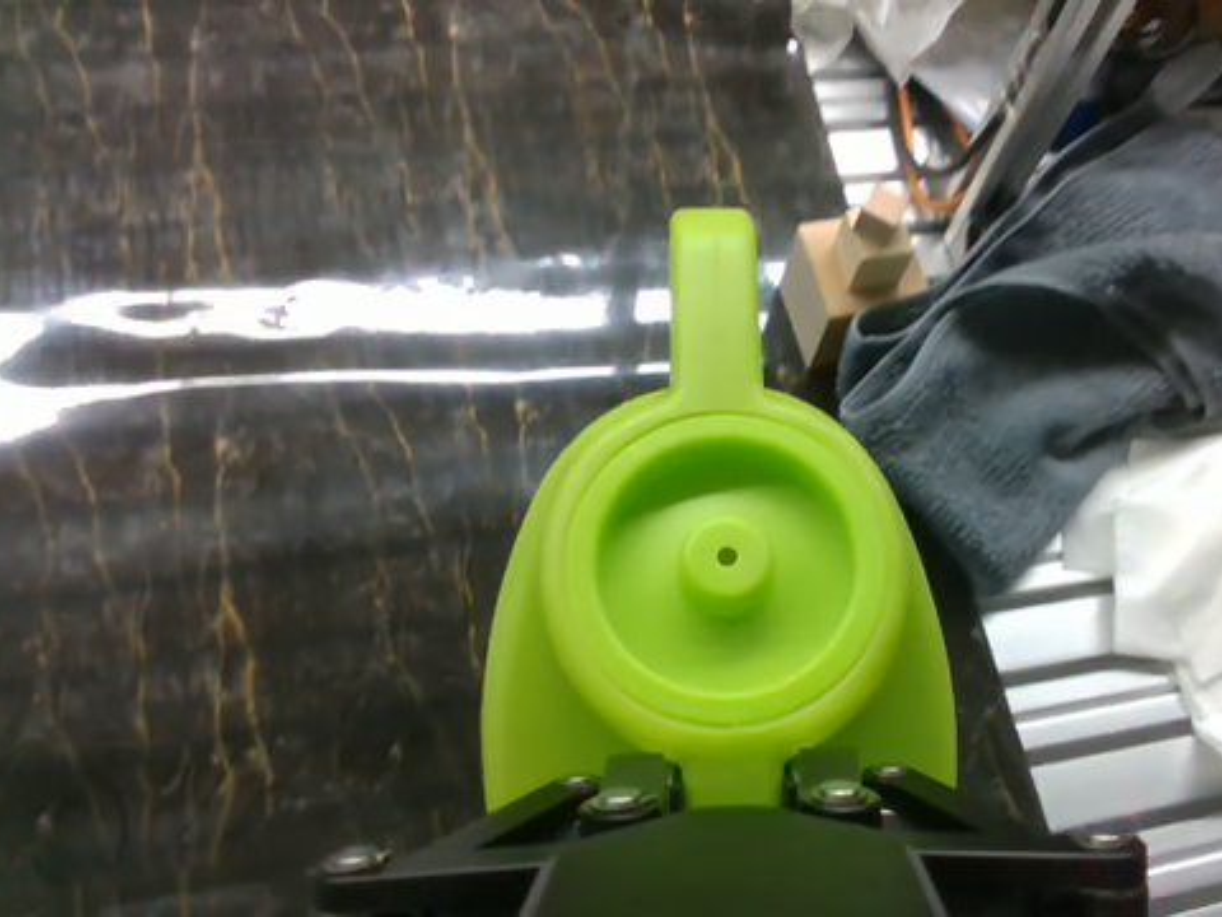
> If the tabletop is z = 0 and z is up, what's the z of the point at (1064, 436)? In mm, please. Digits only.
36
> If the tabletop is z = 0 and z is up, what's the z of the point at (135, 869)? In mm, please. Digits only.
0
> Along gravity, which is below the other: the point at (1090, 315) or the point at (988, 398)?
point at (988, 398)
